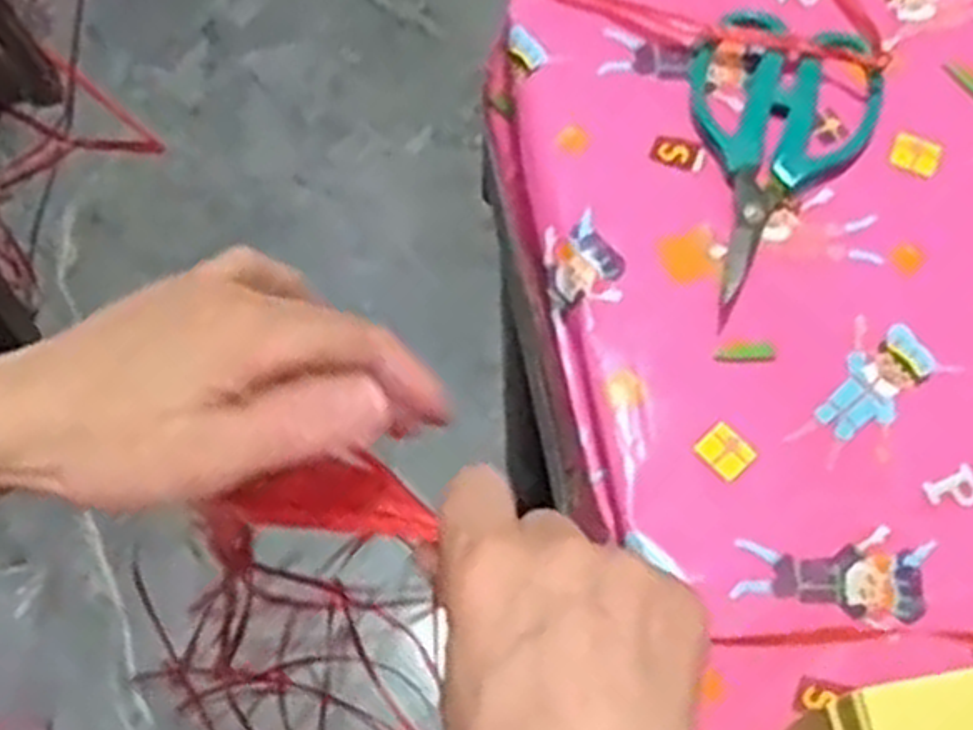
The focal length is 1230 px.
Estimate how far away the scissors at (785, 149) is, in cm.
54.5
